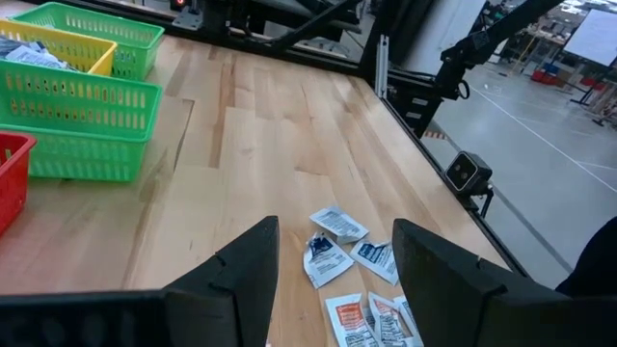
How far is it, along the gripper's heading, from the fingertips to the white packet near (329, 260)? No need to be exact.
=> 14 cm forward.
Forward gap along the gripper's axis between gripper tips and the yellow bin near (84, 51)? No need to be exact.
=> Roughly 32 cm ahead of the tips.
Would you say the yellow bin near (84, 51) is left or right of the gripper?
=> Easy: left.
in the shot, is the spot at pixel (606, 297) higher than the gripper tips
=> No.
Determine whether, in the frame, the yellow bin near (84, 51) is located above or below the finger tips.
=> The yellow bin near (84, 51) appears above the finger tips in the frame.
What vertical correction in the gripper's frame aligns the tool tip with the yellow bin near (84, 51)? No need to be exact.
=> Shift 7 cm up.
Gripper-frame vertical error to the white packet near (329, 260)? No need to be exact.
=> Move the gripper 11 cm down.
